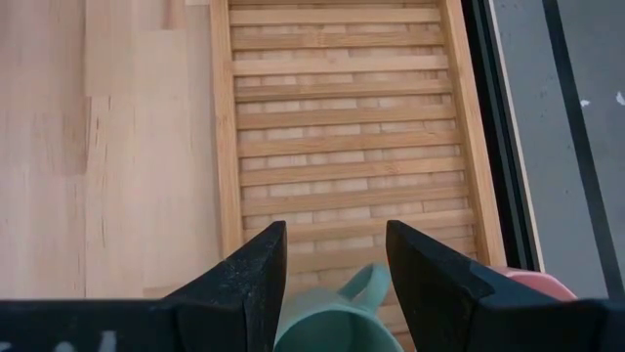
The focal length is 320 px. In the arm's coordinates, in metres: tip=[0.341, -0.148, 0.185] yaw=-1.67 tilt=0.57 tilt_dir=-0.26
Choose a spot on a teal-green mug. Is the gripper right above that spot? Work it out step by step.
Teal-green mug: at (330, 323)
Where the gripper would land: (300, 238)
Gap right in the image ~ 0.026 m
Gap up in the image ~ -0.069 m
Image right, in the arm's axes = (cos(yaw), sin(yaw)) = (cos(-1.67), sin(-1.67)) = (-0.099, -0.995)
Image up, in the arm's axes = (-sin(yaw), cos(yaw)) = (0.995, -0.099)
Move = gap right * image right + gap up * image up = 0.026 * (-0.099, -0.995) + (-0.069) * (0.995, -0.099) = (-0.071, -0.019) m
New position = tip + move = (0.341, -0.148) + (-0.071, -0.019) = (0.270, -0.167) m
Distance to move = sqrt((-0.071)**2 + (-0.019)**2) = 0.073 m
Lined up (within 0.02 m)? 0.073 >= 0.02, so no
